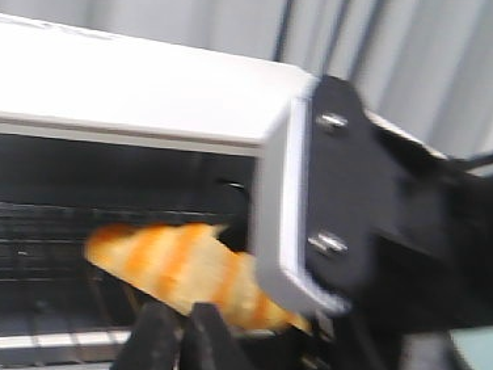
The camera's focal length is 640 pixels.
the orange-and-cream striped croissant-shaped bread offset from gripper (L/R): 0.5 cm right
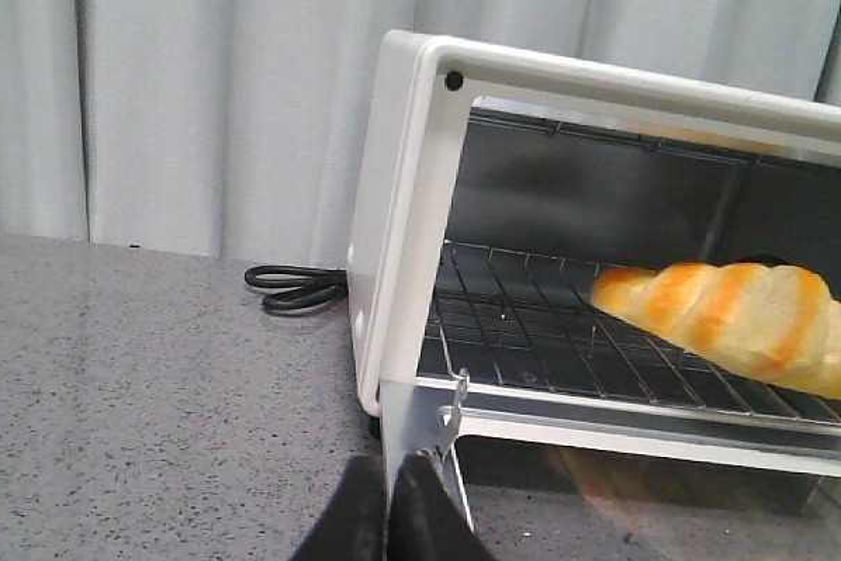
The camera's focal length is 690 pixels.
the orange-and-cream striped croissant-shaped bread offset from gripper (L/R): 17.8 cm right
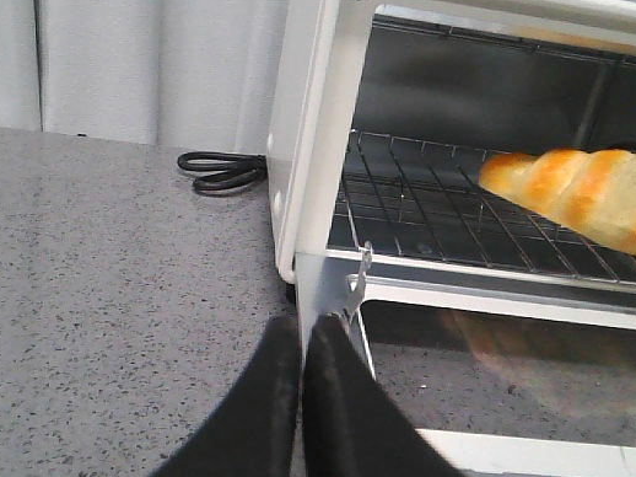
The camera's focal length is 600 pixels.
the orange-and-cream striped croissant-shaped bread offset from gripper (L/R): 17.8 cm right
